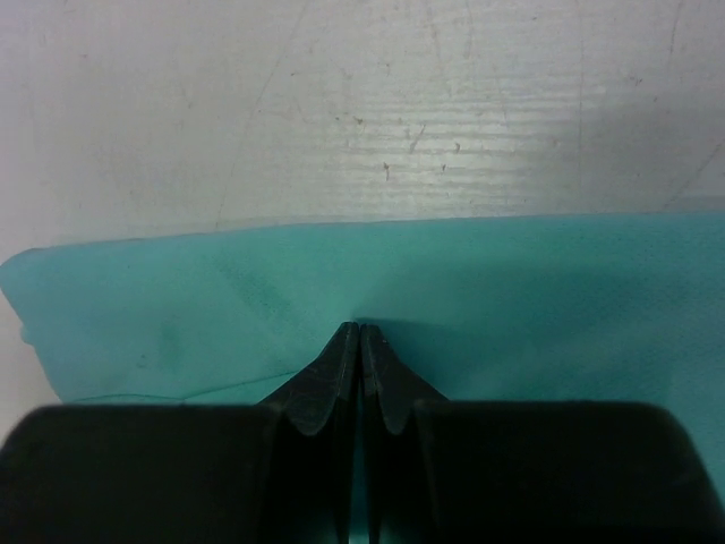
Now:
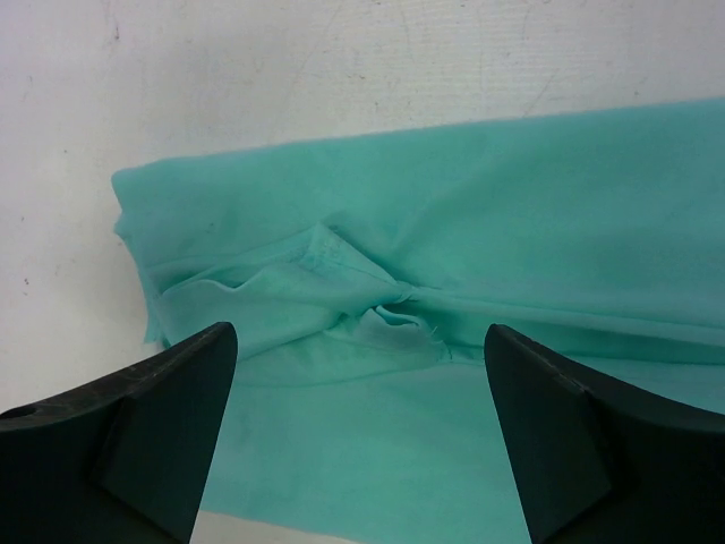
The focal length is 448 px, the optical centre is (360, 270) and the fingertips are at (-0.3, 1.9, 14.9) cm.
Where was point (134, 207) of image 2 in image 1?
[35, 319]
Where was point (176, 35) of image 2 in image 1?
[65, 47]
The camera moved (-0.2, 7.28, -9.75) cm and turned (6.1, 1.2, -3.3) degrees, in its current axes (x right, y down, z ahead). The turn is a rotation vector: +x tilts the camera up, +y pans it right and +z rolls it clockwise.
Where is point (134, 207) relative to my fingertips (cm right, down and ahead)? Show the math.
In image 1: (35, 319)
Lens distortion: small
Without the rotation = (35, 319) rotated by (-6.1, -1.2, 3.3) degrees = (11, 349)
Disparity in y = 349 - 207 = 142 px
Pixels from centre = 349 - 270 = 79 px
Depth = (focal length * move down - pixels from centre * move ahead) / disparity = (448 * 7.28 - 79 * (-9.75)) / 142 = (3261.44 - (-770.25)) / 142 = 4031.69 / 142 = 28.4 cm
Right of the camera: about -14.5 cm
Down from the camera: about -4.0 cm
From the fingertips = (right, down, depth) - fingertips = (-14.5, -4.0, 28.4) - (-0.3, 1.9, 14.9) = (-14.2, -5.9, 13.5) cm
Between the fingers? no
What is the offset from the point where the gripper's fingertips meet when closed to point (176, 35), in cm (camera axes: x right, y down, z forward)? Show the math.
In image 1: (65, 47)
Lens distortion: small
Without the rotation = (65, 47) rotated by (-6.1, -1.2, 3.3) degrees = (77, 85)
Disparity in x = 77 - 176 = -99 px
Pixels from centre = 77 - 360 = -283 px
Depth = (focal length * move right - pixels from centre * move ahead) / disparity = (448 * (-0.2) - (-283) * (-9.75)) / (-99) = (-89.6 - 2759.25) / (-99) = -2848.85 / (-99) = 28.8 cm
Right of the camera: about -12.0 cm
Down from the camera: about -15.3 cm
From the fingertips = (right, down, depth) - fingertips = (-12.0, -15.3, 28.8) - (-0.3, 1.9, 14.9) = (-11.7, -17.2, 13.9) cm
Between the fingers? no
